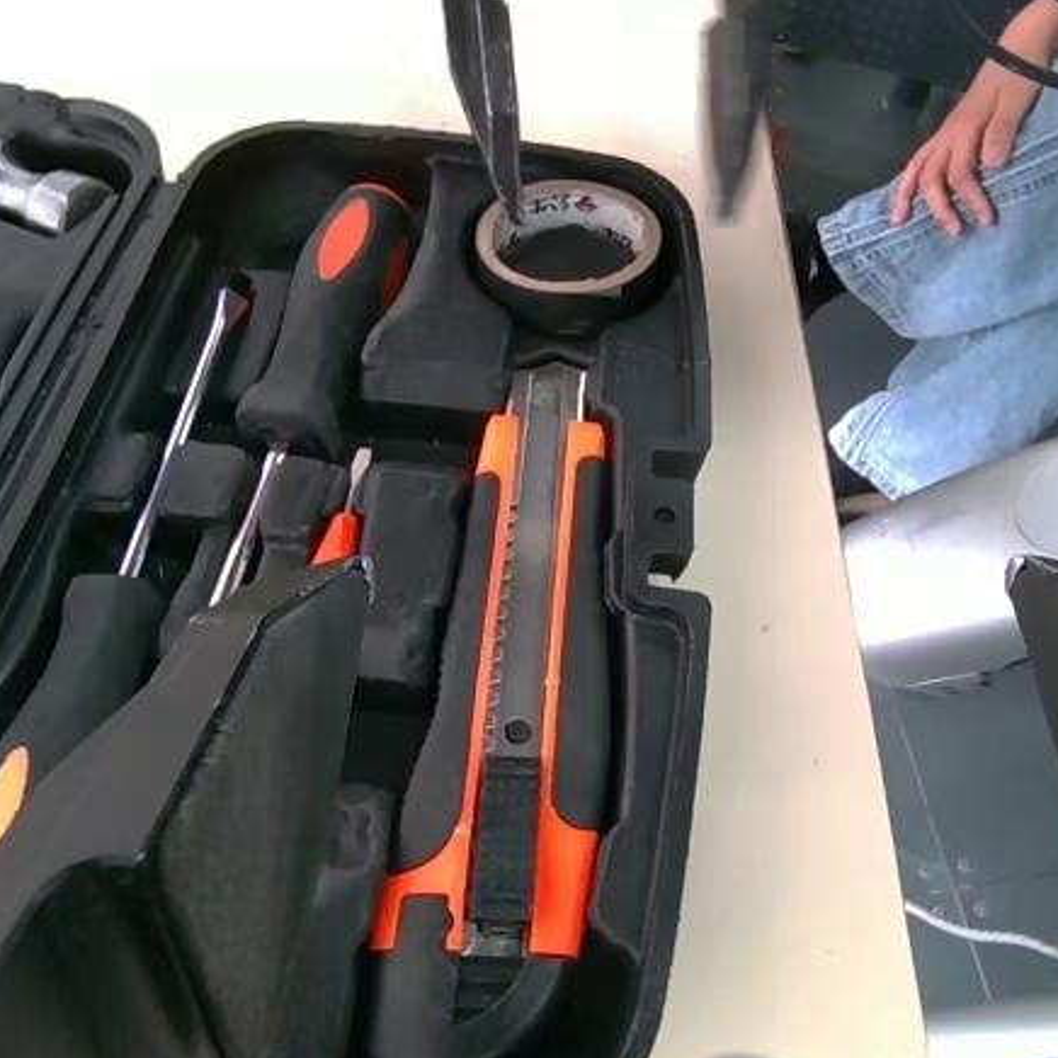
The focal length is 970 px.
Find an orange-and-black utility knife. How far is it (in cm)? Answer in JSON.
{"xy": [484, 903], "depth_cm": 16.5}
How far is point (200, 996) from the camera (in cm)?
6.4
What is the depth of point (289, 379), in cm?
22.0
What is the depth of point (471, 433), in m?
0.234
